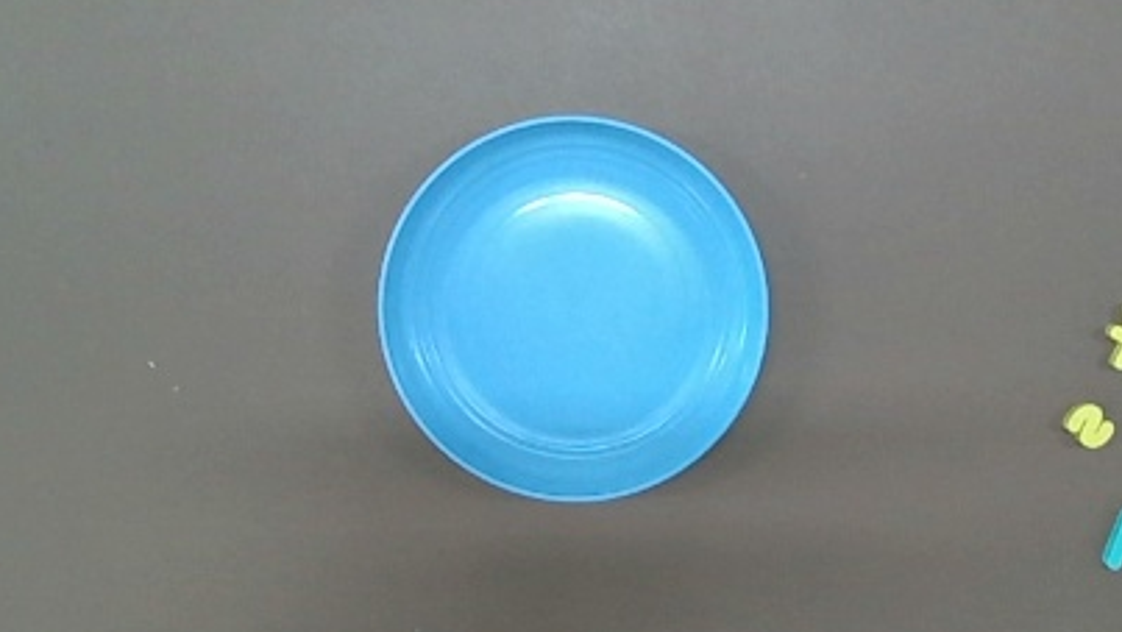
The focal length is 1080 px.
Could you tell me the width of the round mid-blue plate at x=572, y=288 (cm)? 19.7cm
